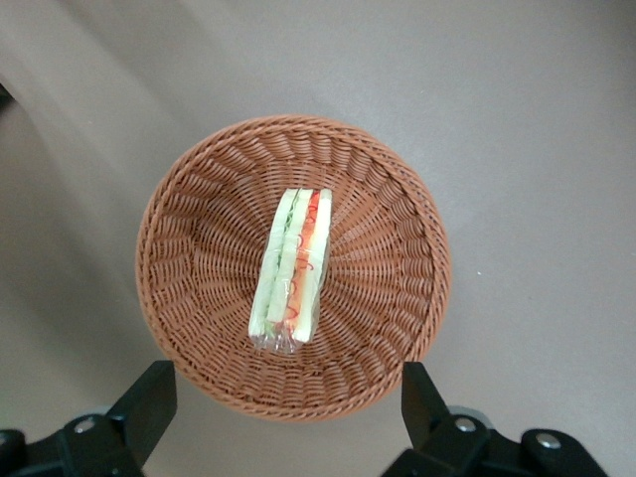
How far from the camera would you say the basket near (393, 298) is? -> 39.9 cm
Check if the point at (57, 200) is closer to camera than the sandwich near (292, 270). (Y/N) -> N
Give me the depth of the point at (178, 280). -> 39.2 cm
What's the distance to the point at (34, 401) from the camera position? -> 44.8 cm
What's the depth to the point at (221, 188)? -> 38.8 cm
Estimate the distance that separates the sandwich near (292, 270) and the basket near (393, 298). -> 13.6 cm
